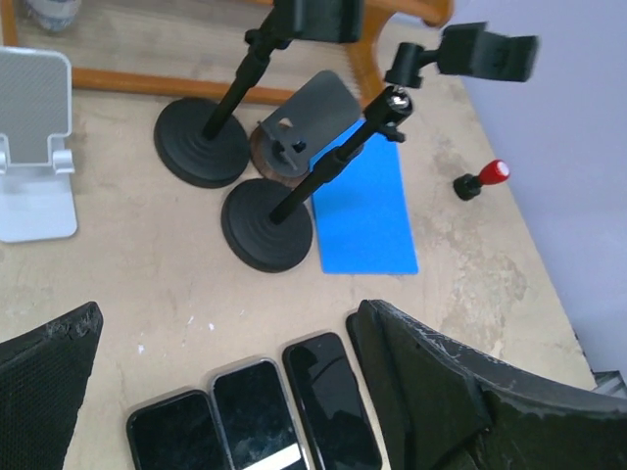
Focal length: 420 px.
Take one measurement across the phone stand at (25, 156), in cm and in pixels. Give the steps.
Actual span ≈ 15.5 cm
Opposite edges: (17, 48), (32, 240)
Span in the image = √((32 − 17)² + (240 − 48)²) = 193 px
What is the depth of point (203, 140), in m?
0.461
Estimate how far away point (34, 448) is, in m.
0.101
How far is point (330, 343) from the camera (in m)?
0.456
